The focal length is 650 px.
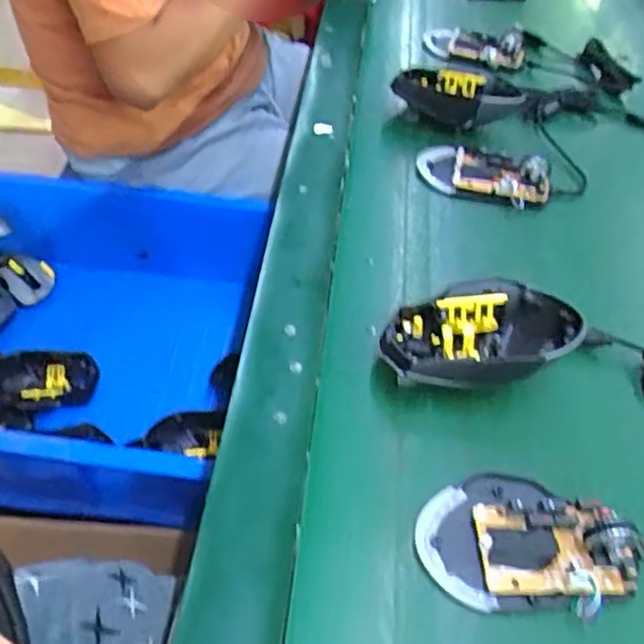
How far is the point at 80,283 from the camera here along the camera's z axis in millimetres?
929

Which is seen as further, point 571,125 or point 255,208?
point 255,208

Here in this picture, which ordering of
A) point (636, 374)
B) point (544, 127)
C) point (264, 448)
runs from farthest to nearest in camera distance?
point (544, 127) → point (636, 374) → point (264, 448)

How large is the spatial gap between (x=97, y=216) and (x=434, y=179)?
20.00 inches

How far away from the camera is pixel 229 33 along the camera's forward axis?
0.804 meters

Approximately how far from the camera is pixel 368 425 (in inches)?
15.58

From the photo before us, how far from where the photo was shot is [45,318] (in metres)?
0.953

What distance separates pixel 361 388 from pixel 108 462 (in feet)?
0.947

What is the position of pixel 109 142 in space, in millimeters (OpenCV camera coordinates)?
(-270, -229, 832)

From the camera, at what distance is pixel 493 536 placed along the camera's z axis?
33.7 centimetres

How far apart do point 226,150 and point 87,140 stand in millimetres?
180

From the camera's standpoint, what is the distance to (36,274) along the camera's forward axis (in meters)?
0.871

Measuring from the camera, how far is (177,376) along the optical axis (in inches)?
38.88

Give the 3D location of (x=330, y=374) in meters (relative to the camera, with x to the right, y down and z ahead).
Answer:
(0.005, 0.033, 0.415)

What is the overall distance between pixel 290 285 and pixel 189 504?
310 millimetres

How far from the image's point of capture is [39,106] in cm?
184.0

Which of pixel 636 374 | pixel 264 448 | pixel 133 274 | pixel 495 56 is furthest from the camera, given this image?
pixel 133 274

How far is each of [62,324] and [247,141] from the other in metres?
0.384

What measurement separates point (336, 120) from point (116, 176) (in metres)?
0.392

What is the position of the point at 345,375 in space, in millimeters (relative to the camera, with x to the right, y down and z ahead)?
(15, 34, 416)

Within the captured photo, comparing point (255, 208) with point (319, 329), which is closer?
point (319, 329)

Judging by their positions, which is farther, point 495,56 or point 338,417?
point 495,56

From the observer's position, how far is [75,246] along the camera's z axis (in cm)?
90.1
